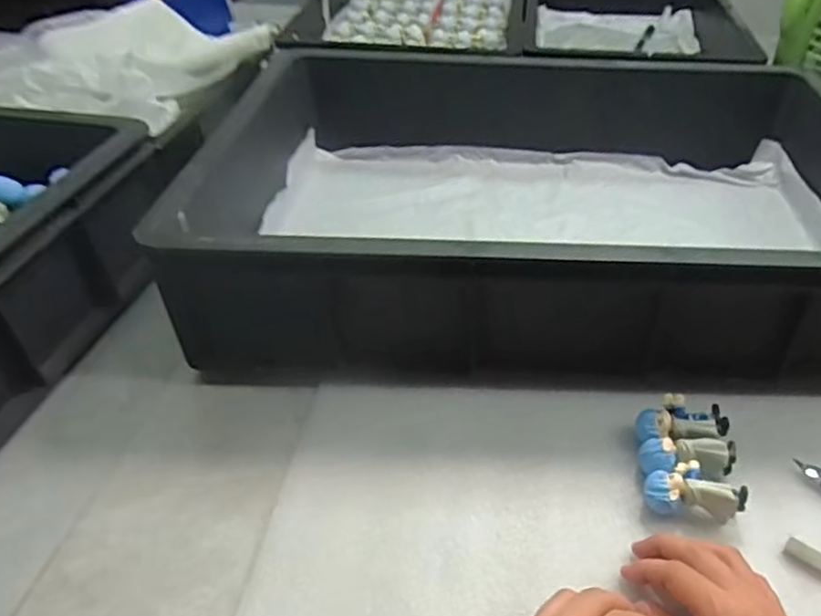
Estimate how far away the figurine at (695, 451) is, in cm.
45.2
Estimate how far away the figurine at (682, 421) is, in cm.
47.5
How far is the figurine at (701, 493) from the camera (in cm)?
43.4
